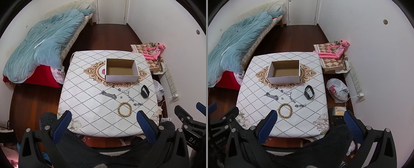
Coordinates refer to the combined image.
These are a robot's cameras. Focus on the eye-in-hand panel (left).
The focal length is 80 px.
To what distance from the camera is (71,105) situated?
386mm

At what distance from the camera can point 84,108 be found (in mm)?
379

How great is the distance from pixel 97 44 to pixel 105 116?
4.346ft

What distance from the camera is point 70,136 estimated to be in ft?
0.963

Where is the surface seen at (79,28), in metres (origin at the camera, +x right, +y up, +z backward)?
(-0.335, 0.821, -0.845)

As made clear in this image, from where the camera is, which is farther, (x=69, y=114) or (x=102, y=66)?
(x=102, y=66)

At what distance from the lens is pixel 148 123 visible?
7.4cm

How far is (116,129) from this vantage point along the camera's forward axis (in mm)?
332

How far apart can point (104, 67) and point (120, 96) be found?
0.205m

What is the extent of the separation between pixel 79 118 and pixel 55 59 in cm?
43.3

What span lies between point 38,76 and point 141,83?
89.9 centimetres

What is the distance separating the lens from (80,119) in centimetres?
35.5

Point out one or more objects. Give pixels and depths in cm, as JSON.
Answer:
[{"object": "rumpled teal duvet", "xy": [42, 45], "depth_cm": 40.9}, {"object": "red sheet", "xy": [42, 76], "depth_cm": 58.6}]

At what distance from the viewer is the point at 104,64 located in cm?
50.1

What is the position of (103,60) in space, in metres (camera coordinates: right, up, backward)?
(-0.003, 0.184, -0.516)

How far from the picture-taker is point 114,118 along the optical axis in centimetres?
35.6

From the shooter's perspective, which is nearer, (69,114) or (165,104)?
(69,114)

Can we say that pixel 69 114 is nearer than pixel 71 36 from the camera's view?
Yes
